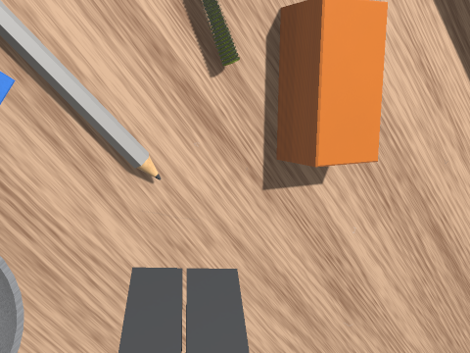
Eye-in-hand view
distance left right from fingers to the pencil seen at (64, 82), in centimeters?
About 5.4cm left.

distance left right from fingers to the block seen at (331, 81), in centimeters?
About 7.3cm right.

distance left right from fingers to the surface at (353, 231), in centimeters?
About 11.0cm right.

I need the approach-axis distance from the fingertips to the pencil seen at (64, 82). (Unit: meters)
Roughly 0.125m.

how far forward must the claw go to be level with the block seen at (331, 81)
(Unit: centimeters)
Looks like 15.6cm.

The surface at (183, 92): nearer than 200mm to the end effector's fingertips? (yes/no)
Yes

